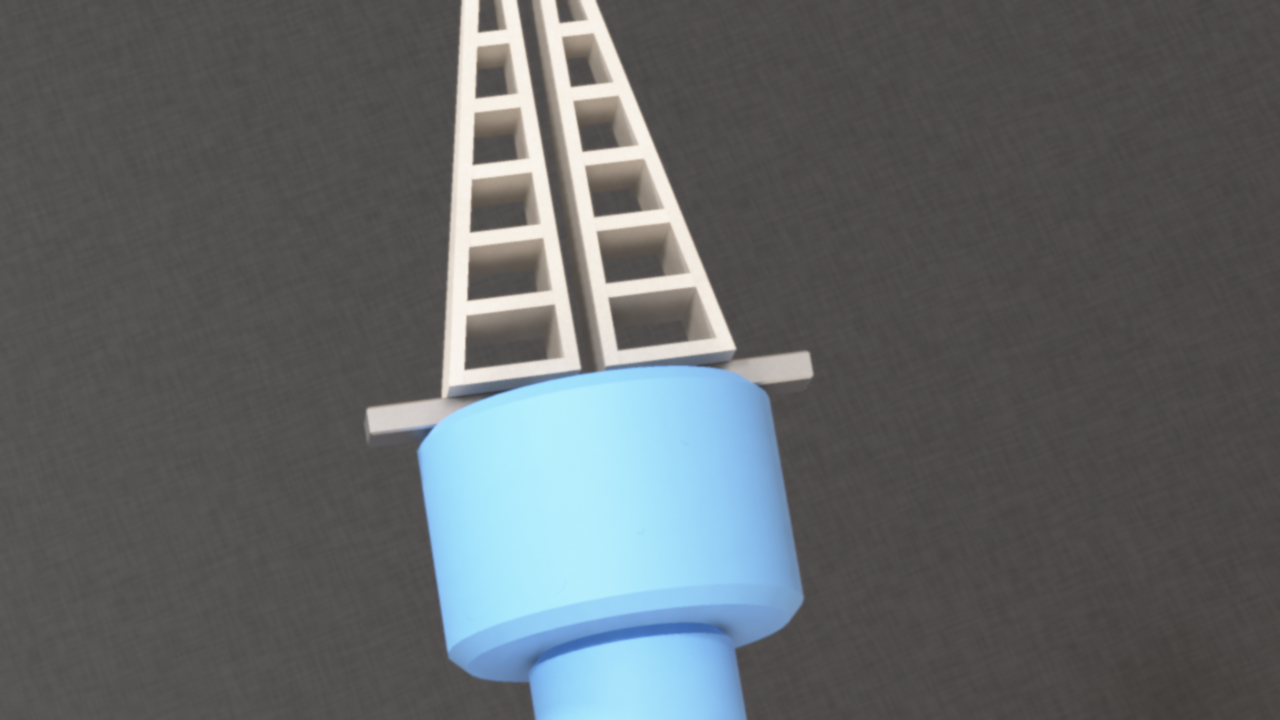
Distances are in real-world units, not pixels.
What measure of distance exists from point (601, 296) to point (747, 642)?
82mm

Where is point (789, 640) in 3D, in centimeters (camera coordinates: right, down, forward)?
(6.3, 11.9, 175.7)

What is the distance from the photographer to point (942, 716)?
1.743 meters

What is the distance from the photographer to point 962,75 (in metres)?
1.865

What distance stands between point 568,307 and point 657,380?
0.035 metres

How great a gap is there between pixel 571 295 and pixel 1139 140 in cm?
26.4

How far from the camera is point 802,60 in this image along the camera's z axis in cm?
186.9

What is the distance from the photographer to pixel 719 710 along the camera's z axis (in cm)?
85.0

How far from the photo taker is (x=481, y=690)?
5.740ft

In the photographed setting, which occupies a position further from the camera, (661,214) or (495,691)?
(495,691)

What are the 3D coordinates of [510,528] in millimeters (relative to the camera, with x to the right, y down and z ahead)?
(-26, 34, 842)

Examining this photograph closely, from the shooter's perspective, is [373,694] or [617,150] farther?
[373,694]

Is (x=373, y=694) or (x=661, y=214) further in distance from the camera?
(x=373, y=694)

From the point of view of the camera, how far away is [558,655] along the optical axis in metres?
0.852

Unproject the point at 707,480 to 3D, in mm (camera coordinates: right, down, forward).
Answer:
(14, 25, 845)

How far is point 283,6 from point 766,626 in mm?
1049

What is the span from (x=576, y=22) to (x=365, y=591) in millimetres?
896

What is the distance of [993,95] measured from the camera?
1861 millimetres

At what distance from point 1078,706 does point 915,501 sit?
11.4 centimetres

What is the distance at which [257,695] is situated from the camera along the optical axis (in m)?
1.750

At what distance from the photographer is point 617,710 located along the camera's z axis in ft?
2.768
